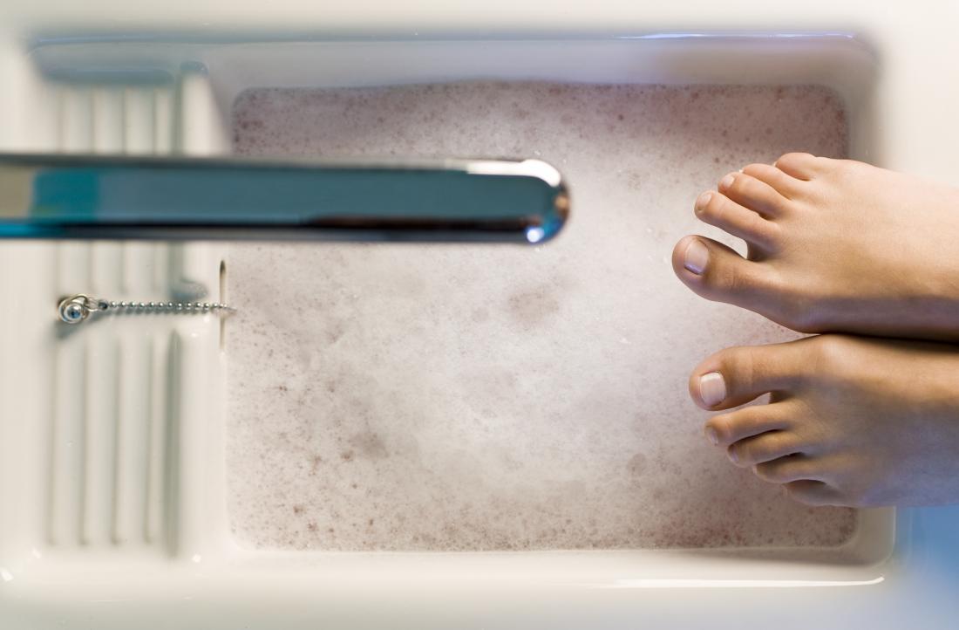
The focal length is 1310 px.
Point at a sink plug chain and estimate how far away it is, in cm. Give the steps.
Location: (97, 304)
Endpoints: (58, 308), (235, 311)
Span in pixels = √((235 - 58)² + (311 - 308)²) = 177 px
True span ≈ 10.0 cm
Depth = focal length × true span / span in pixels = 1310 × 10.0 / 177 = 74.0 cm
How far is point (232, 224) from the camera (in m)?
0.464
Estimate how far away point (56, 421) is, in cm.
73.9
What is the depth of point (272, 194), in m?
0.461
